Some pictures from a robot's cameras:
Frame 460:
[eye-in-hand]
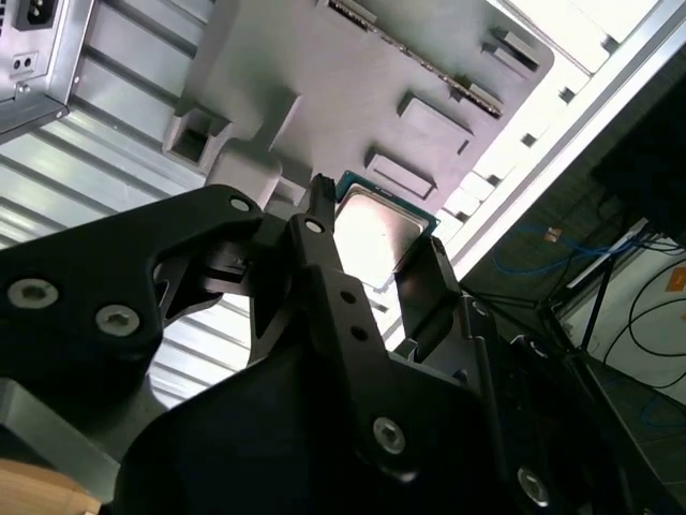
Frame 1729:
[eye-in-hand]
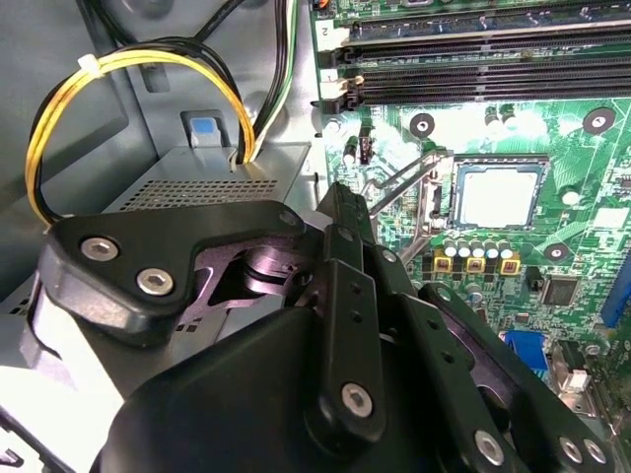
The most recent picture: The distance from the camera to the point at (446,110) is 7.2in.
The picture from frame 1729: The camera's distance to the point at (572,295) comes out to 8.9in.
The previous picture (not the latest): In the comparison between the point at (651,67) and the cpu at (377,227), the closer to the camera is the cpu at (377,227).
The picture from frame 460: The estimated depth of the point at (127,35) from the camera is 11.5in.
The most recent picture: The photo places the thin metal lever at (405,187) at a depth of 8.1in.
